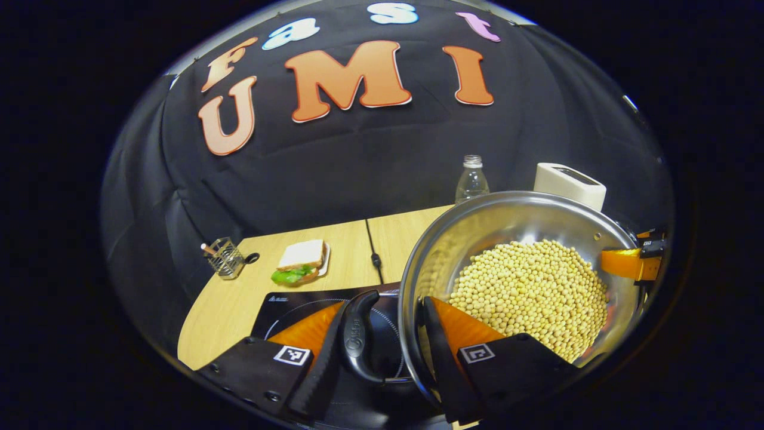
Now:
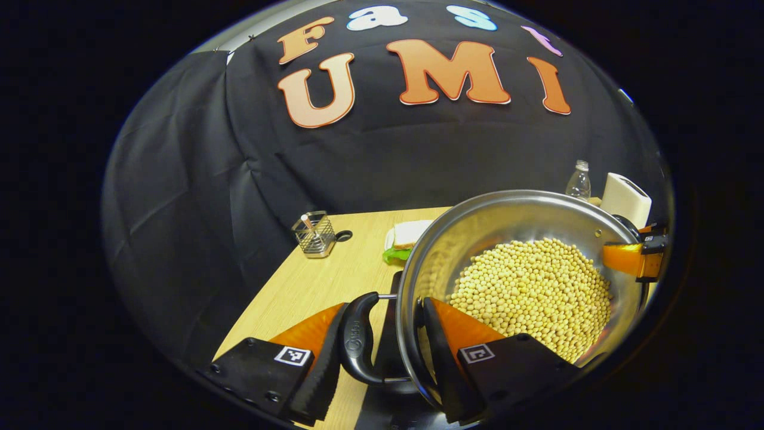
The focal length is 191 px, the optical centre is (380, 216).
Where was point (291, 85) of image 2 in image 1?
[207, 113]
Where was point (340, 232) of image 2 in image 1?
[250, 255]
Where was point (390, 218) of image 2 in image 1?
[295, 238]
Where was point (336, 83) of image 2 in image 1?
[240, 108]
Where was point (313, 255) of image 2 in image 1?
[225, 277]
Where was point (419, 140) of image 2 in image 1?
[313, 156]
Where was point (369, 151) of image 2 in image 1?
[270, 173]
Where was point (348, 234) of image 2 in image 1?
[257, 256]
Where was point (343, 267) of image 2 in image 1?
[246, 288]
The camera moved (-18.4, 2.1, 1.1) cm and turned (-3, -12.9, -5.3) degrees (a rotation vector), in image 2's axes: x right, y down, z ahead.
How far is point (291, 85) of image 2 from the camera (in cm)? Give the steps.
Same point in image 1: (207, 113)
Lens distortion: too large to triangulate
Depth ≈ 47.4 cm
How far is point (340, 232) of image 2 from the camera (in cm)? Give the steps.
Same point in image 1: (250, 255)
Lens distortion: too large to triangulate
Depth ≈ 61.0 cm
